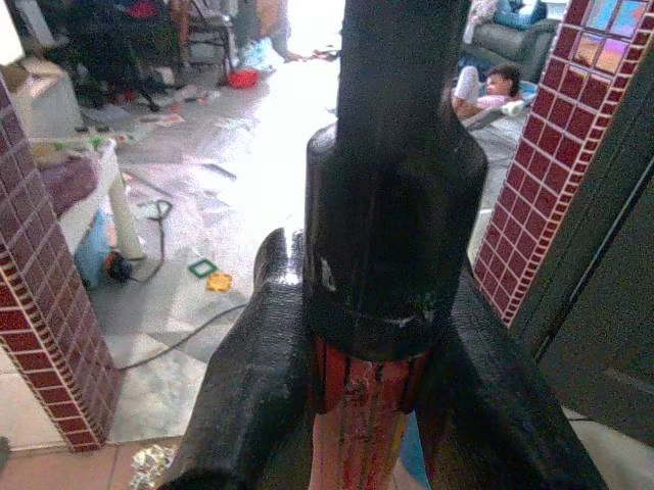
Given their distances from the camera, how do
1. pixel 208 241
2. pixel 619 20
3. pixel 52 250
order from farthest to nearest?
pixel 208 241, pixel 52 250, pixel 619 20

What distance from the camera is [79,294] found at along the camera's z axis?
81.3cm

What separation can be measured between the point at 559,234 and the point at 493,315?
81.2 centimetres

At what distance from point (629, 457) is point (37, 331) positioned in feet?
4.02

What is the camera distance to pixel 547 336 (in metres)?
0.94

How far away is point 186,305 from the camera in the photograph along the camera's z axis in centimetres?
122.0

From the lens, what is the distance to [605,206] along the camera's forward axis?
0.74 meters

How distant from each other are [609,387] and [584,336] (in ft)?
0.48

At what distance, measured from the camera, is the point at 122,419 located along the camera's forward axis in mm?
938

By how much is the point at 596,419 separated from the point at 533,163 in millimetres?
650

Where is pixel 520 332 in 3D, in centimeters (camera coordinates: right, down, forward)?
(42.8, 20.6, 93.7)

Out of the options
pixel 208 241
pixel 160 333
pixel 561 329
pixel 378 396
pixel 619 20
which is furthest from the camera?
pixel 208 241

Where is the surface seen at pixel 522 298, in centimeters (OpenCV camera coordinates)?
(39.9, 12.0, 86.5)

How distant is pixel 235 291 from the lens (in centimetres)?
127.7

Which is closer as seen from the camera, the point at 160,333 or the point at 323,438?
the point at 323,438

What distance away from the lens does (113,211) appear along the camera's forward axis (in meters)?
1.22

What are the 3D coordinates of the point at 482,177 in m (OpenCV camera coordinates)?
(0.021, -0.009, 0.056)

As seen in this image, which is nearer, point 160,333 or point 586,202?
point 586,202

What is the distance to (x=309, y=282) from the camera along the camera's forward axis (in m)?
0.06

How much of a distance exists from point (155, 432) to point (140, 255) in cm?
61.5

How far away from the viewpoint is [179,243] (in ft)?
4.76

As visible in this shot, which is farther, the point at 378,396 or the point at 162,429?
the point at 162,429

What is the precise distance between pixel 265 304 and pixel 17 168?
0.73 metres
